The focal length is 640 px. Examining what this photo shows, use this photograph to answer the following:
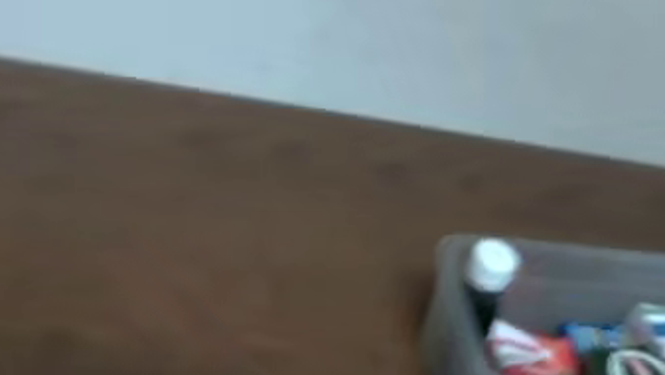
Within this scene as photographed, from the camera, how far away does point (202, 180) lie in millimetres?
593

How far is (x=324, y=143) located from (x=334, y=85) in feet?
0.24

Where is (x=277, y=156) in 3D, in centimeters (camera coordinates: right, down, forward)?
(-5.4, -3.0, 64.9)

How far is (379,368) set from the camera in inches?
18.33

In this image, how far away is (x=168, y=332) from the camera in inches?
17.82

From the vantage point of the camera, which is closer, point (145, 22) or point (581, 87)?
point (145, 22)

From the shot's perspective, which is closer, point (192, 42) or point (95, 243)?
point (95, 243)

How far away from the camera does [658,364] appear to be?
447mm

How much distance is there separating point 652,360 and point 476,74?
0.38 meters

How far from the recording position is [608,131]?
2.539ft

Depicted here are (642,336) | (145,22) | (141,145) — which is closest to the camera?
(642,336)

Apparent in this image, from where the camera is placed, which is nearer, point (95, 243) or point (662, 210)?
point (95, 243)

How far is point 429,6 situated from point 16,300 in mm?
471

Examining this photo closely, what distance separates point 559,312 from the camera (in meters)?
0.49

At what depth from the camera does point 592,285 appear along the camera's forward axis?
1.585 feet

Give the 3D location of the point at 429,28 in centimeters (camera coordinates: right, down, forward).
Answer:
(10.4, -16.8, 68.4)

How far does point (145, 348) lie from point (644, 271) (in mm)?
375

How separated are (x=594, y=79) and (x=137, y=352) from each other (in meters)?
0.58

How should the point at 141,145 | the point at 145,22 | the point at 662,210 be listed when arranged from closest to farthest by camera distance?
1. the point at 141,145
2. the point at 145,22
3. the point at 662,210

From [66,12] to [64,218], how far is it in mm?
247

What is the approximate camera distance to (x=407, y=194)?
25.33 inches

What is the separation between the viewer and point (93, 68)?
69.3 cm

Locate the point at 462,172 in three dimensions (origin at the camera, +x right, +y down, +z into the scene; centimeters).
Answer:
(14.3, -1.6, 69.9)
